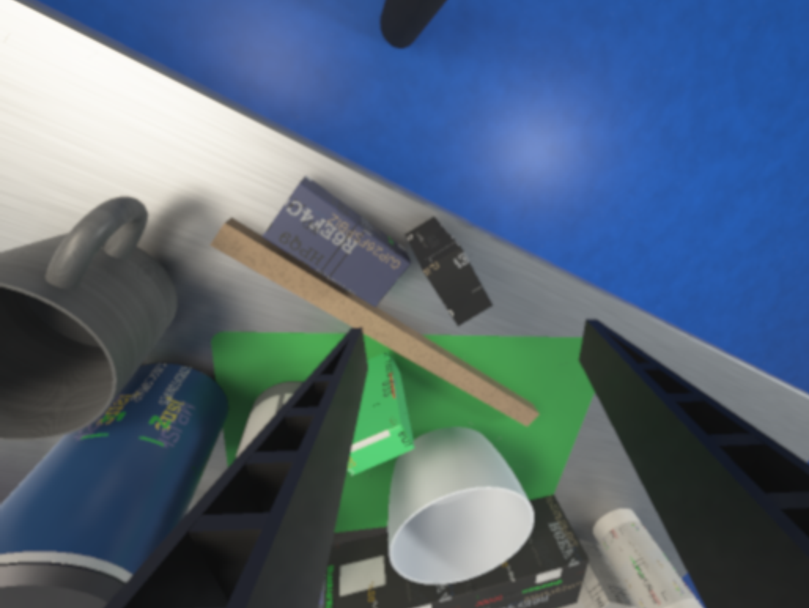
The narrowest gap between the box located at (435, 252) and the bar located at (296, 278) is 3.6 centimetres.
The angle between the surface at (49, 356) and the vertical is 3°.
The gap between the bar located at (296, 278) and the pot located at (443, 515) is 2.8 centimetres.
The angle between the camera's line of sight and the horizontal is 63°.
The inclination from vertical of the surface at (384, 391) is 0°.
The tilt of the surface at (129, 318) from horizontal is 88°.
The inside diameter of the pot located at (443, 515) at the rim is 10.3 centimetres.
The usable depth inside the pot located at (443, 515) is 5.8 centimetres.
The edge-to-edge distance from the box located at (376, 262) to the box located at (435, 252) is 0.4 centimetres.
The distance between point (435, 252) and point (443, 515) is 25.9 centimetres.
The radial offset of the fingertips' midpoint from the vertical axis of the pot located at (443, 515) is 20.9 centimetres.
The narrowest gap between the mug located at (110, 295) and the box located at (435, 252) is 11.9 centimetres.
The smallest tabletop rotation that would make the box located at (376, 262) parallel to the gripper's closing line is 43°.
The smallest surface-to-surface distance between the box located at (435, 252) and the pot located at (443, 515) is 12.2 centimetres.
